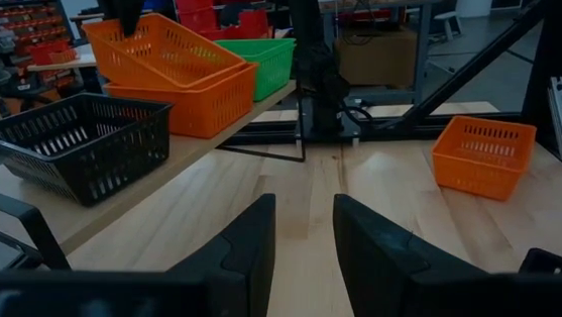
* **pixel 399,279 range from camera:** 63 millimeters
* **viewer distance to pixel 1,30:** 3299 millimeters
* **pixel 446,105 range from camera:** 735 millimeters
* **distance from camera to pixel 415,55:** 2102 millimeters
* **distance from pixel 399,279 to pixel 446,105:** 772 millimeters
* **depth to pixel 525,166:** 409 millimeters
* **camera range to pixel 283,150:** 626 millimeters
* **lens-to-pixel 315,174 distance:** 544 millimeters
